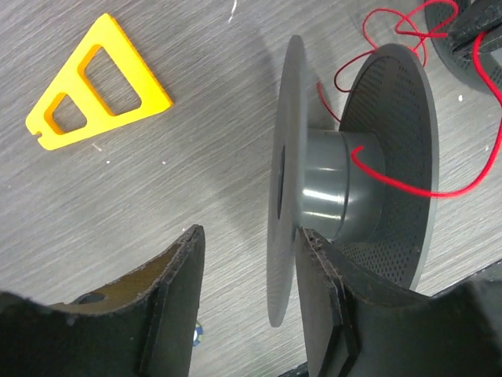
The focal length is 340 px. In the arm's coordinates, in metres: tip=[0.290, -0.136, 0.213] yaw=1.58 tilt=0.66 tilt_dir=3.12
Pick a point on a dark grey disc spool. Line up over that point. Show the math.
Dark grey disc spool: pixel (329, 199)
Spot straight below the gripper: (251, 165)
Offset right in the picture: about 0.046 m
Offset up in the picture: about 0.001 m
Picture right, in the arm's axes = (cos(yaw), sin(yaw)) = (cos(1.58), sin(1.58)) = (-0.009, 1.000)
Picture up, in the arm's axes = (-sin(yaw), cos(yaw)) = (-1.000, -0.009)
Move = offset right * picture right + offset up * picture up = 0.046 * (-0.009, 1.000) + 0.001 * (-1.000, -0.009) = (-0.001, 0.046) m
Target = tip + move = (0.290, -0.136) + (-0.001, 0.046) = (0.289, -0.090) m
Length of the move = sqrt((-0.001)^2 + 0.046^2) = 0.046 m
Lined up to begin with (within 0.02 m)? 0.046 >= 0.02, so no
